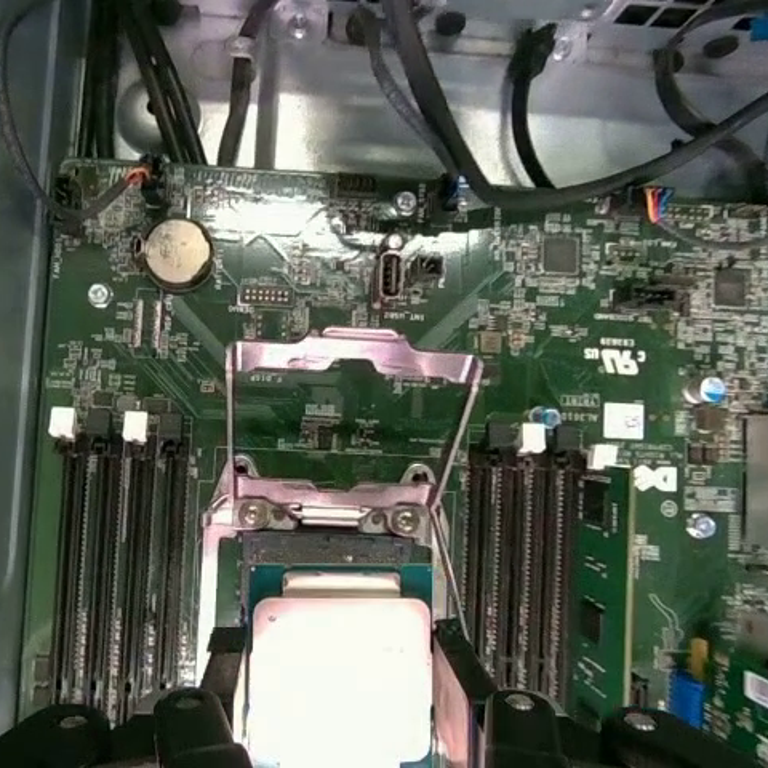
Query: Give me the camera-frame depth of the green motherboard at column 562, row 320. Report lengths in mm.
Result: 205
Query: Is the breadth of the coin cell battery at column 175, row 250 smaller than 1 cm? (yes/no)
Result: no
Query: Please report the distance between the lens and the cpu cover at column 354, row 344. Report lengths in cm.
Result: 14.4
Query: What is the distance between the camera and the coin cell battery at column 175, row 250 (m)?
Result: 0.194
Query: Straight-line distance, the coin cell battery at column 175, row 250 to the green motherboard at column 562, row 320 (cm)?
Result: 12.5
